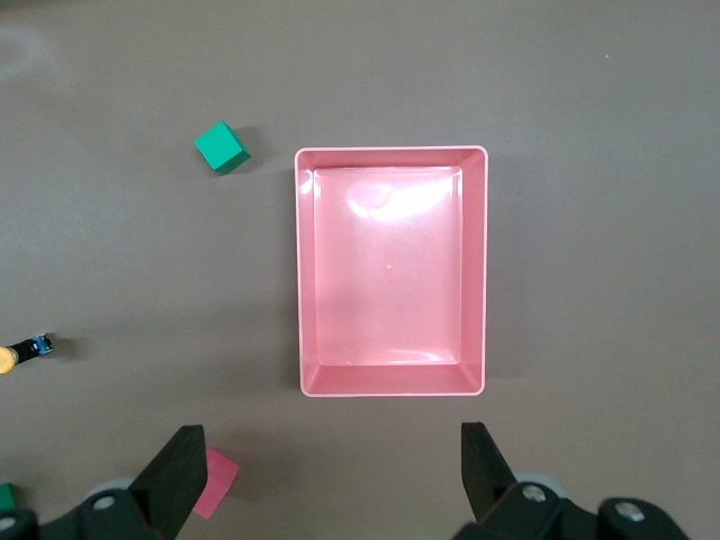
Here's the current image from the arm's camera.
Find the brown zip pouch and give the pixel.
No brown zip pouch in view, so I can't say.
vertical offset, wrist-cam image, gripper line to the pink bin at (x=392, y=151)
Up by 167 millimetres.
